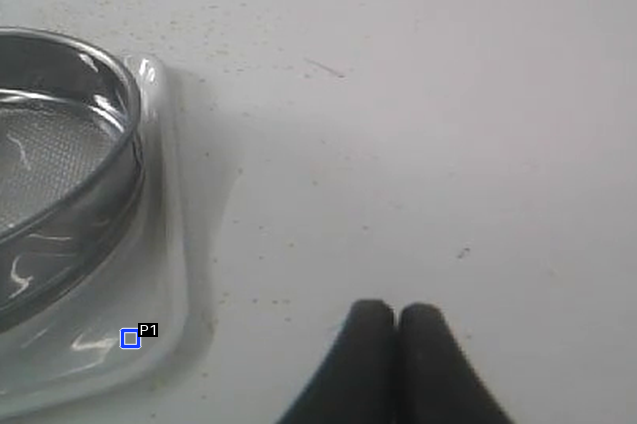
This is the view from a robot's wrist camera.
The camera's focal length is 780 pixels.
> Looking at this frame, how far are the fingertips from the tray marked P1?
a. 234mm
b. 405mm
a. 234mm
